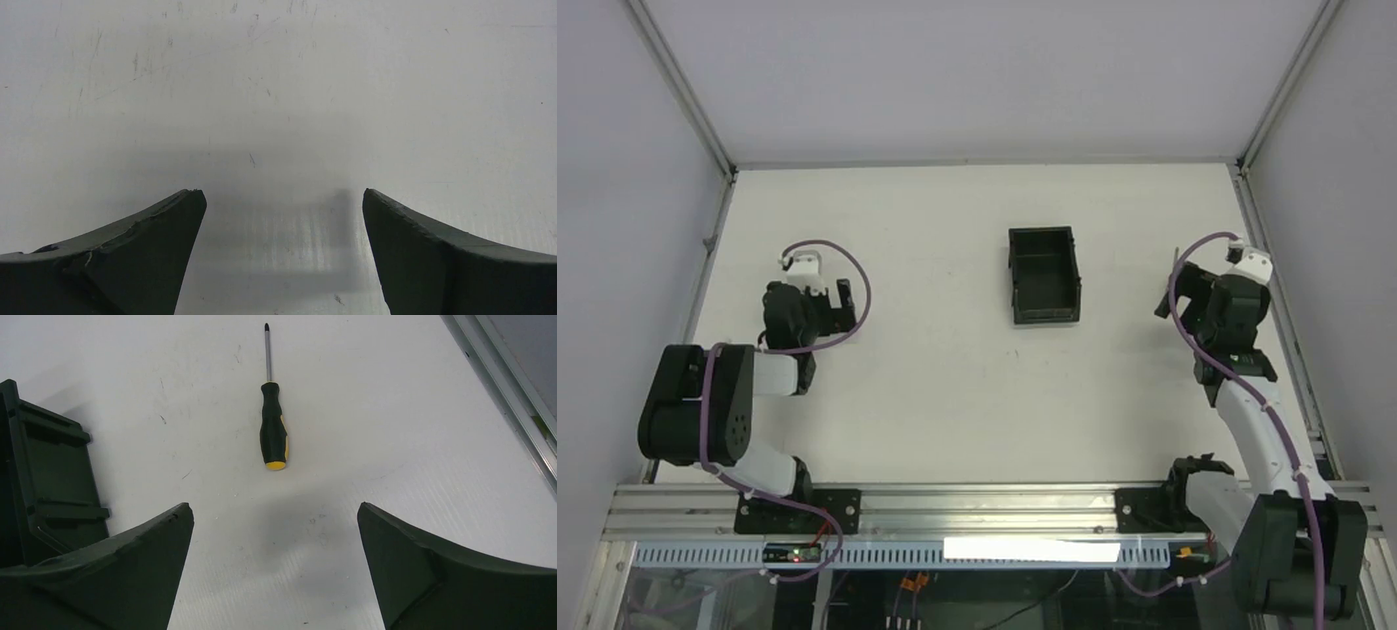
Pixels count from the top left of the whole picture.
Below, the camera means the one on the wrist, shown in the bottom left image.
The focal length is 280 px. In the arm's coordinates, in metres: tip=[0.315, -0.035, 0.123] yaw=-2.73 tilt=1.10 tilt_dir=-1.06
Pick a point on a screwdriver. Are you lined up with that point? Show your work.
Screwdriver: pixel (273, 430)
Spot straight below the gripper: (301, 520)
Offset right in the picture: about -0.020 m
Offset up in the picture: about 0.077 m
Picture right, in the arm's axes = (cos(yaw), sin(yaw)) = (cos(-2.73), sin(-2.73)) = (-0.916, -0.400)
Picture up, in the arm's axes = (-sin(yaw), cos(yaw)) = (0.400, -0.916)
Move = offset right * picture right + offset up * picture up = -0.020 * (-0.916, -0.400) + 0.077 * (0.400, -0.916) = (0.049, -0.063) m
Target = tip + move = (0.315, -0.035) + (0.049, -0.063) = (0.364, -0.098) m
Length of the move = sqrt(0.049^2 + (-0.063)^2) = 0.080 m
Lined up (within 0.02 m)? 0.080 >= 0.02, so no
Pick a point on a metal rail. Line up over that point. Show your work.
Metal rail: pixel (506, 381)
Spot straight below the gripper: (301, 520)
Offset right in the picture: about 0.182 m
Offset up in the picture: about 0.118 m
Picture right, in the arm's axes = (cos(yaw), sin(yaw)) = (cos(-2.73), sin(-2.73)) = (-0.916, -0.400)
Picture up, in the arm's axes = (-sin(yaw), cos(yaw)) = (0.400, -0.916)
Move = offset right * picture right + offset up * picture up = 0.182 * (-0.916, -0.400) + 0.118 * (0.400, -0.916) = (-0.120, -0.181) m
Target = tip + move = (0.315, -0.035) + (-0.120, -0.181) = (0.195, -0.216) m
Length of the move = sqrt((-0.120)^2 + (-0.181)^2) = 0.217 m
Already lined up (within 0.02 m)? 0.217 >= 0.02, so no
